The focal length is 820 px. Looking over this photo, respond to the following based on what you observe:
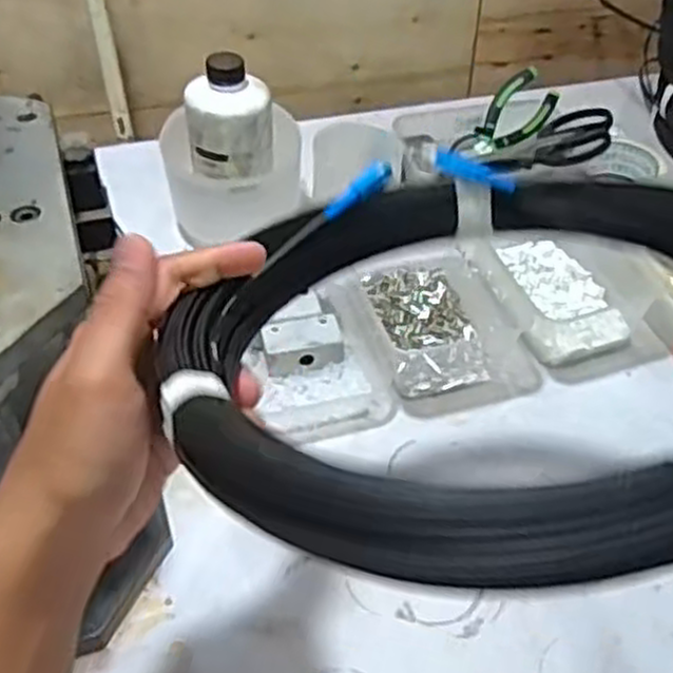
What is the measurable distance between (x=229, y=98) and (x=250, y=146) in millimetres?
41

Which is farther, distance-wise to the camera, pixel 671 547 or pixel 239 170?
pixel 239 170

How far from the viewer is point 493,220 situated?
0.46 m

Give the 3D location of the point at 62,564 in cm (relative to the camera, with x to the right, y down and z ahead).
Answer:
(-10.4, 8.8, 32.0)

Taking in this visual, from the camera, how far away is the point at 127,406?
0.31m

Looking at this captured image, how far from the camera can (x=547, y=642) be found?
1.644ft

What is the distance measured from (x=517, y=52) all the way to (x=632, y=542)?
0.97 meters

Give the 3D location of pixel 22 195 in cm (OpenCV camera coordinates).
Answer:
(-17.0, -7.6, 46.7)

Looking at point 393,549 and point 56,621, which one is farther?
point 56,621

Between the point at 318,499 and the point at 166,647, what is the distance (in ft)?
0.96

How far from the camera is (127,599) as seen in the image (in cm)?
52.3

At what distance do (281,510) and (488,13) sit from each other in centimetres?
93.1

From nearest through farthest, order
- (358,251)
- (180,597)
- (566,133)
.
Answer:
(358,251) → (180,597) → (566,133)

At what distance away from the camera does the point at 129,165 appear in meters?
0.90

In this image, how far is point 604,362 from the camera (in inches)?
26.53

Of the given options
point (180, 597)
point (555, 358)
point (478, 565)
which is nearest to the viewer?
point (478, 565)

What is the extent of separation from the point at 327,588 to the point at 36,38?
2.217 ft

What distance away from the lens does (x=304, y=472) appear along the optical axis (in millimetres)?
270

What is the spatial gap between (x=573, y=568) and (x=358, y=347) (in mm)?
444

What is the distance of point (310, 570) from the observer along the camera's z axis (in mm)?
546

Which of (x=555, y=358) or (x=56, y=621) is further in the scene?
(x=555, y=358)

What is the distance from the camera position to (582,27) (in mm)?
1095

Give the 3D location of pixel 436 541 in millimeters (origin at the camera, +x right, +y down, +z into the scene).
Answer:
(33, 69, 270)
